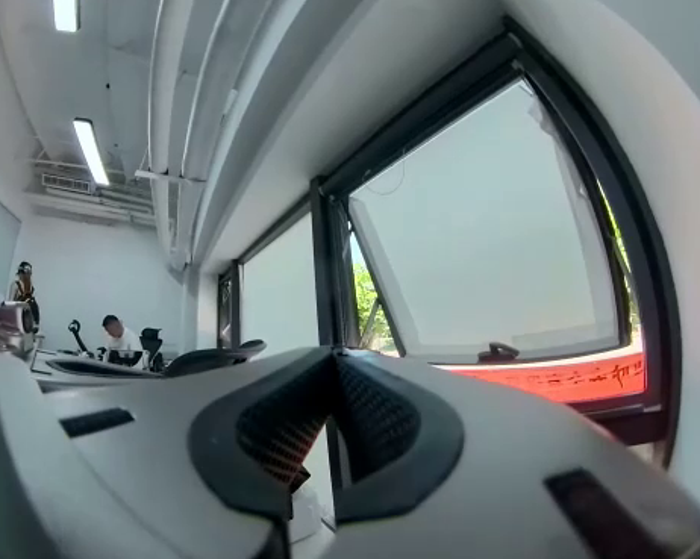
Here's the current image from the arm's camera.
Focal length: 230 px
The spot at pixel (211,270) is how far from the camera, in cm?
Maybe 263.9 centimetres.
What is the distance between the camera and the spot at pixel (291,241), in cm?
About 140.7 centimetres from the camera.
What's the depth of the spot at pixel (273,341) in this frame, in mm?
1701 millimetres or so.
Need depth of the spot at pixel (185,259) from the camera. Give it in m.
It's 2.850 metres away.
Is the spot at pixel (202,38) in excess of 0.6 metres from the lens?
Yes
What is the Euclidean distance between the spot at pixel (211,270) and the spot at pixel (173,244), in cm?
Somewhere around 59.1 centimetres.
